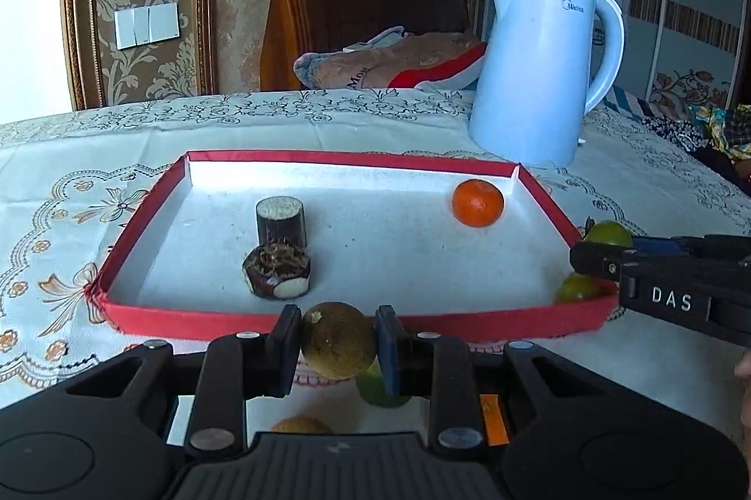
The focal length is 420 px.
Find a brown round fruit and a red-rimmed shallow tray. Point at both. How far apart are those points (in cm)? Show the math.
Brown round fruit: at (339, 341), depth ≈ 13.5 cm
Red-rimmed shallow tray: at (207, 321), depth ≈ 21.0 cm
Offset in the image plane ≈ 7.0 cm
Depth offset = 21.0 - 13.5 = 7.5 cm
Distance = √(offset in the image plane² + depth offset²) = √(7.0² + 7.5²) = 10.3 cm
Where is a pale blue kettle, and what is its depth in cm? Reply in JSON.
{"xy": [539, 65], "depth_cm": 42.7}
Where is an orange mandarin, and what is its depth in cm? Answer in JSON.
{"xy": [477, 203], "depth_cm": 32.9}
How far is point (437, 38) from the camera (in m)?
1.700
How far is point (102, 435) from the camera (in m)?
0.054
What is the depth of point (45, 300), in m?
0.241
